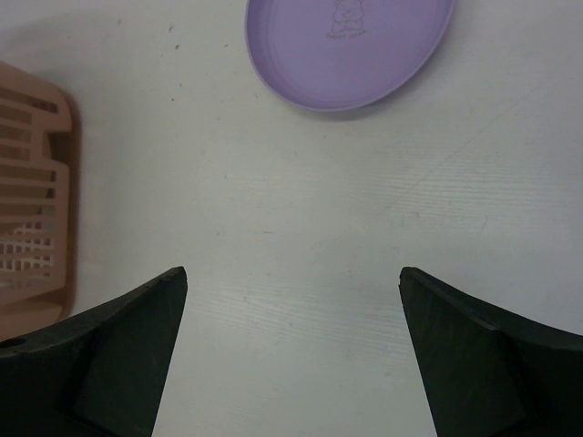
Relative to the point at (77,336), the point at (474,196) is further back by 223 mm.
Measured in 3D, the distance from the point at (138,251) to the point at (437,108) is 377 mm.
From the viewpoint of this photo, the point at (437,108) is 313 mm away.
